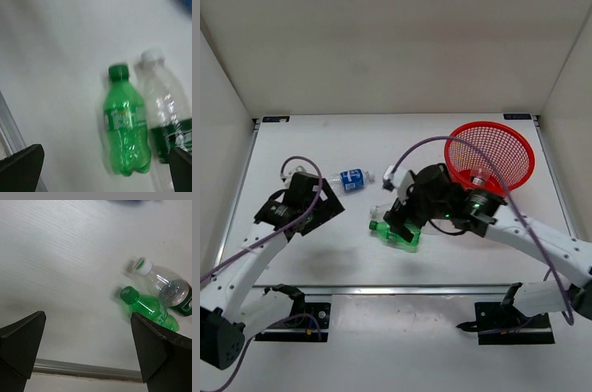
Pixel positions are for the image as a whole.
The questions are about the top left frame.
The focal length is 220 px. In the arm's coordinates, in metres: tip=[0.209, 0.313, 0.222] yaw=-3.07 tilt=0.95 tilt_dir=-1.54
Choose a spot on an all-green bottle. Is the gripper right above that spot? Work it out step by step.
All-green bottle: at (127, 133)
Where the gripper would land: (103, 145)
Offset right in the image ≈ 0.031 m
Offset up in the image ≈ 0.018 m
Image right, in the arm's axes = (cos(yaw), sin(yaw)) = (cos(-3.07), sin(-3.07)) = (-0.997, -0.072)
Image up, in the arm's axes = (-sin(yaw), cos(yaw)) = (0.072, -0.997)
Move = offset right · image right + offset up · image up = 0.031 · (-0.997, -0.072) + 0.018 · (0.072, -0.997) = (-0.030, -0.020) m
Target = tip + move = (0.209, 0.313) + (-0.030, -0.020) = (0.179, 0.293) m
Length of the move = √((-0.030)² + (-0.020)²) = 0.036 m
Lined up (within 0.02 m)? 0.036 ≥ 0.02, so no
